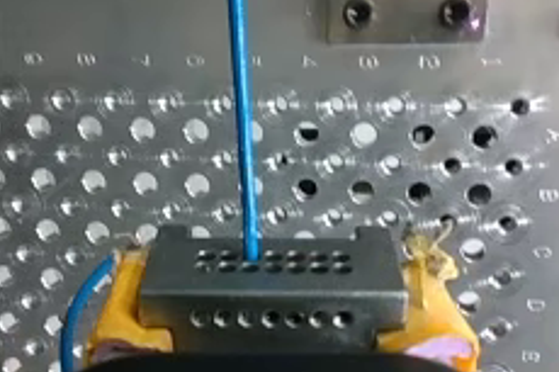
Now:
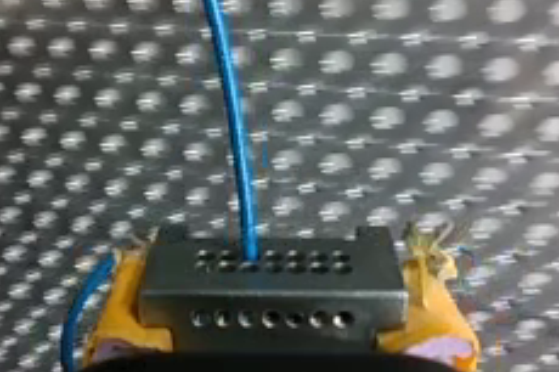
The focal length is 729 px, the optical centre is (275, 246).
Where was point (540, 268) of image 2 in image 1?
hidden
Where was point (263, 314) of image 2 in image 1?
moved
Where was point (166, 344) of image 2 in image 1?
moved
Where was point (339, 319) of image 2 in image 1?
moved
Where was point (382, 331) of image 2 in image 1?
moved
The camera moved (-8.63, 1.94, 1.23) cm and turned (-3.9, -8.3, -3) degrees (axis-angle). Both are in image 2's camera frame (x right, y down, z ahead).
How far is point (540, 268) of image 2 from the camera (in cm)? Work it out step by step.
Same point in image 1: hidden, so can't triangulate
Estimated depth ≈ 30.0 cm
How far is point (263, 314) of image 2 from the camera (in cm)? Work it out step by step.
Same point in image 1: it moved, so can't triangulate
Estimated depth ≈ 12.2 cm
